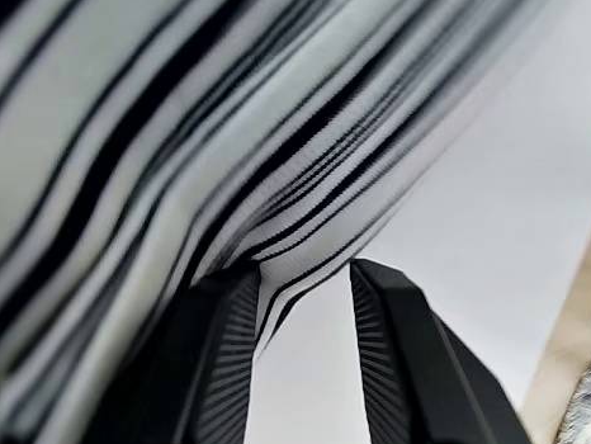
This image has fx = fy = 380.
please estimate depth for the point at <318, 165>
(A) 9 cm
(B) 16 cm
A

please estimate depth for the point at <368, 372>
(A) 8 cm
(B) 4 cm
A

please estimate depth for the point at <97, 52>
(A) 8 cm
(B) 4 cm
A

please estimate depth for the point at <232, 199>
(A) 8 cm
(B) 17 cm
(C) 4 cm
A

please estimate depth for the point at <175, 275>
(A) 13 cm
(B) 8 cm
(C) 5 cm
B

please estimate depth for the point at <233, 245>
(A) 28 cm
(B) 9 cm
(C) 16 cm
B

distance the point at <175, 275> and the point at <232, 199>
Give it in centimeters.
2 cm

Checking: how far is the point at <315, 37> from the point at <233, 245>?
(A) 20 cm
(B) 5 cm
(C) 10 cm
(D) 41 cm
B

